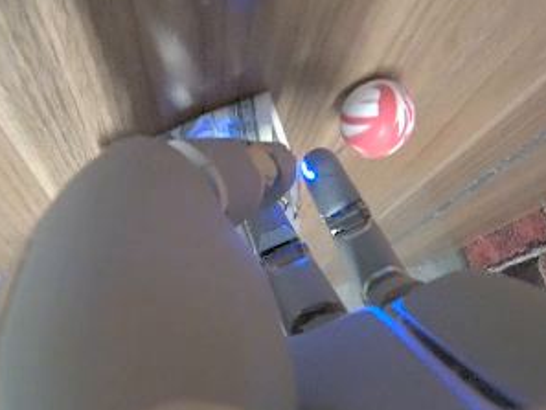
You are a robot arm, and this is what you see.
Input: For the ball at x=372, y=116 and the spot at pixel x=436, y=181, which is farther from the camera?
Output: The spot at pixel x=436, y=181
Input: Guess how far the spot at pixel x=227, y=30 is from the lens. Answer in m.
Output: 0.147 metres
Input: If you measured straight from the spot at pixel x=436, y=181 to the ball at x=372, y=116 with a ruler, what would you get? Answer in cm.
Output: 23.3 centimetres
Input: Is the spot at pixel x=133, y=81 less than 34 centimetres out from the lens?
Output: Yes
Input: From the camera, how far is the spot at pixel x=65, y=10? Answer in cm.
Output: 11.2 centimetres
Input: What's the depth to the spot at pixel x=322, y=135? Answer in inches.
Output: 9.7 inches
